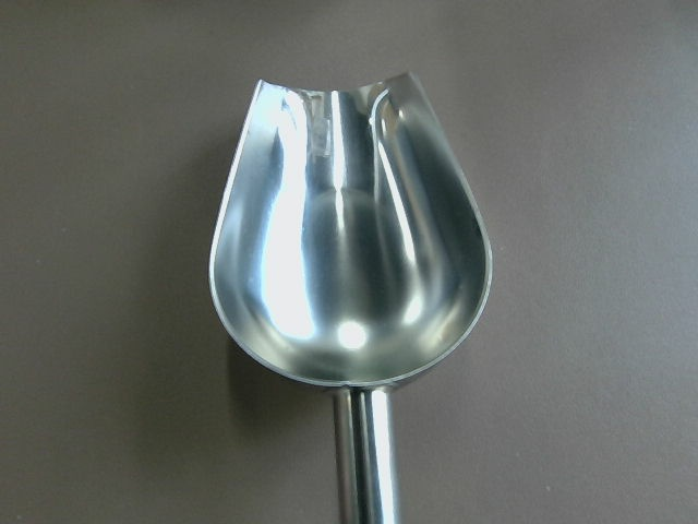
**Question:** I'd like the distance from the camera to the surface at (339, 201). [millimetres]
**Answer:** 212 mm

**Question:** Depth estimate for the surface at (320, 319), please. [millimetres]
**Answer:** 194 mm

**Question:** Let me know the depth of the surface at (377, 253). [millimetres]
**Answer:** 204 mm

**Question:** Q: distance between the surface at (625, 324) and the surface at (57, 490) (millimetres)?
**Answer:** 231 mm

**Question:** distance the surface at (339, 201) and the surface at (377, 253)
[millimetres]
**Answer:** 28 mm

**Question:** Say the depth of the surface at (57, 490). [millimetres]
**Answer:** 189 mm

**Question:** 320 mm: is the surface at (625, 324) farther than that from the camera? Return a boolean.
**Answer:** false

